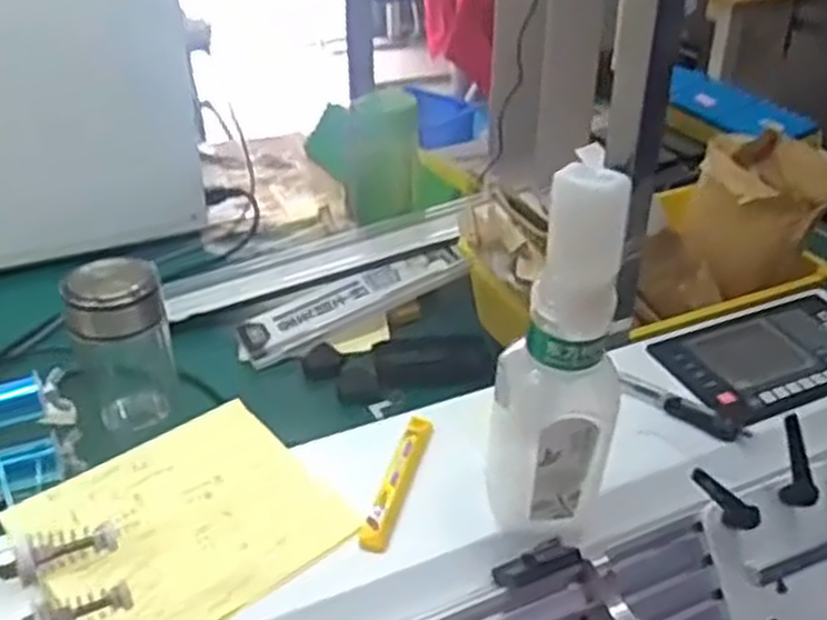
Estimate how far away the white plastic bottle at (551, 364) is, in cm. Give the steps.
Opposite edges: (590, 144), (539, 532)
True size parallel to the image plane ≈ 20.4 cm
Size in pixels = √((590 − 539)² + (532 − 144)²) = 391 px
Focal length ≈ 880 px
Distance = focal length × true size ÷ size in pixels = 880 × 20.4 ÷ 391 = 45.9 cm
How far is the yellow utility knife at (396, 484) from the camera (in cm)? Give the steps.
Opposite edges: (422, 416), (368, 552)
True size parallel to the image plane ≈ 8.6 cm
Size in pixels = √((422 − 368)² + (552 − 416)²) = 146 px
Distance = focal length × true size ÷ size in pixels = 880 × 8.6 ÷ 146 = 51.8 cm
